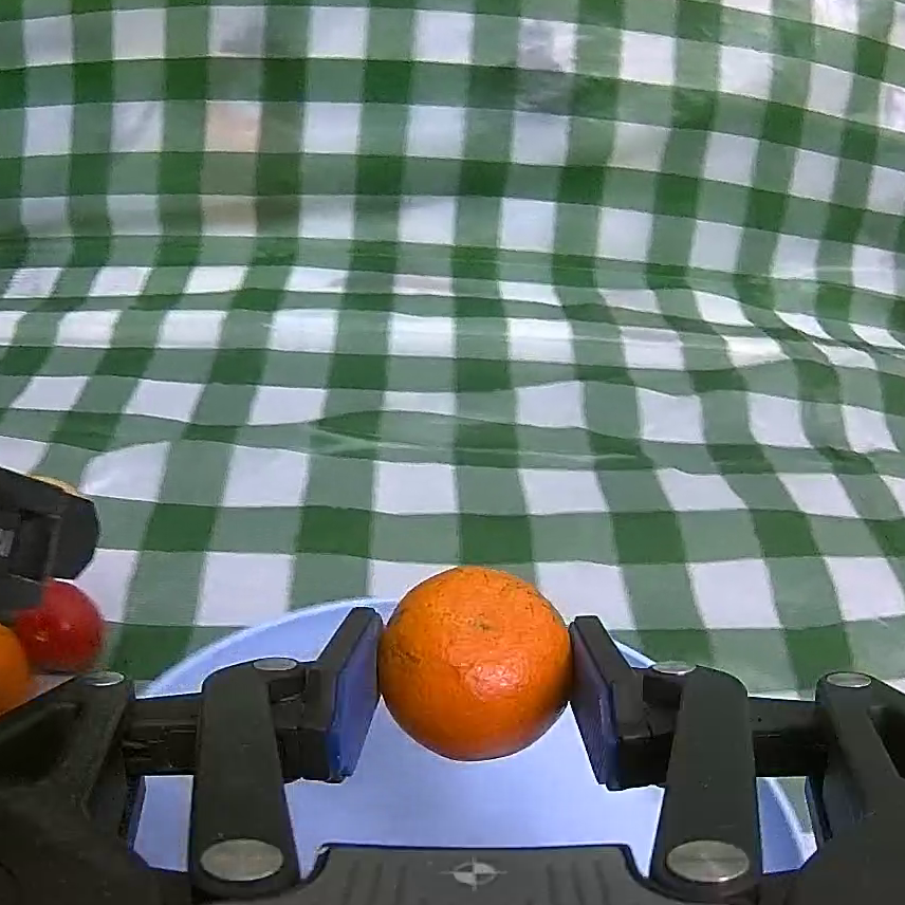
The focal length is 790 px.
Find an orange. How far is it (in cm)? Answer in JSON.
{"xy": [474, 663], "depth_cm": 12.4}
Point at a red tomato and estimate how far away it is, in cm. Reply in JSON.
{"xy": [67, 626], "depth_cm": 22.8}
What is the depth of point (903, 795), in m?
0.062
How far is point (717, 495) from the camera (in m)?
0.332
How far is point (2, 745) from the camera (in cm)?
7.0
